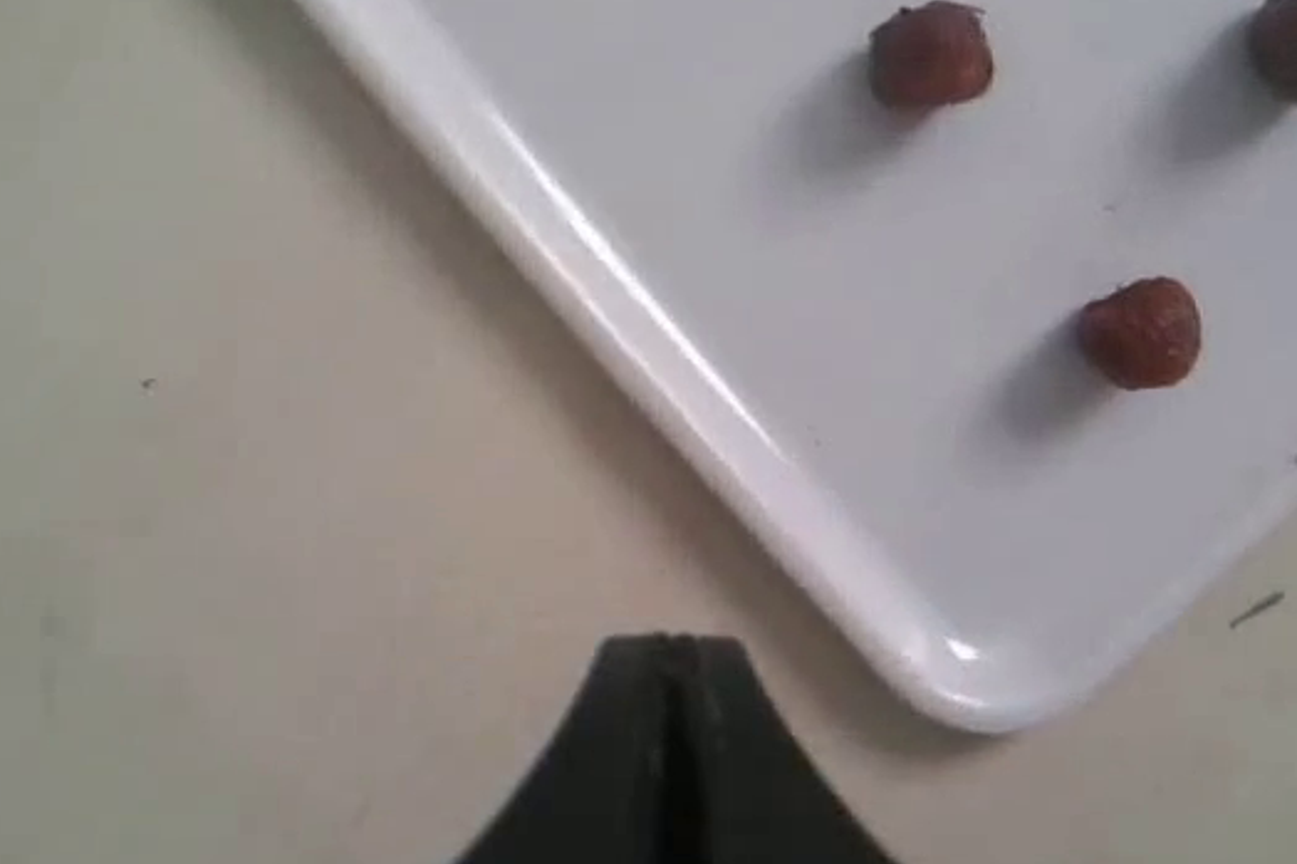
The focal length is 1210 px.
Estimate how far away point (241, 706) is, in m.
0.258
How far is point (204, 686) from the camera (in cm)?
25.7
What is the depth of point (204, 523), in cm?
25.5
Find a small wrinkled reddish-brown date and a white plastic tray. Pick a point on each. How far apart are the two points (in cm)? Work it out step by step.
Small wrinkled reddish-brown date: at (1137, 335), depth ≈ 25.1 cm
White plastic tray: at (835, 295), depth ≈ 26.3 cm
Offset in the image plane ≈ 6.1 cm
Depth offset = 26.3 − 25.1 = 1.2 cm
Distance = √(offset in the image plane² + depth offset²) = √(6.1² + 1.2²) = 6.2 cm
